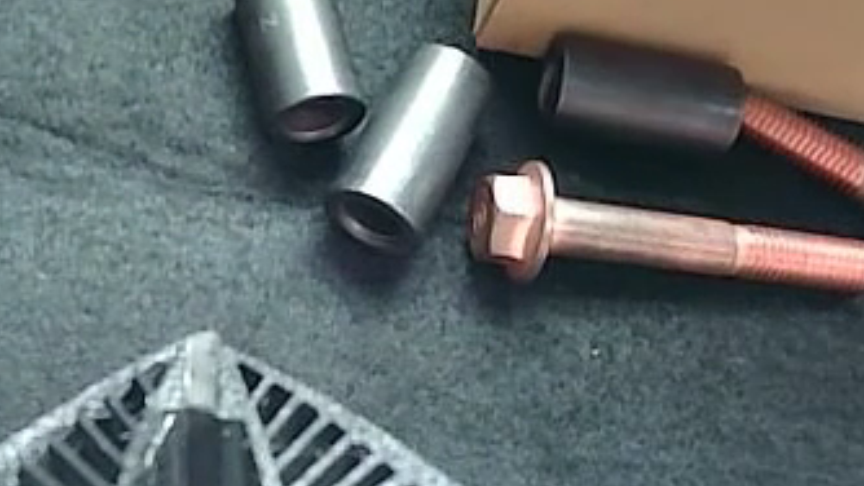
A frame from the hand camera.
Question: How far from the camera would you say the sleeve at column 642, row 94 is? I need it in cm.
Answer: 19.6 cm

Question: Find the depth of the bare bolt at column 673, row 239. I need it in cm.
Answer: 18.9 cm

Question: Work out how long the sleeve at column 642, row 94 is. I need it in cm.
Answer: 3.4 cm

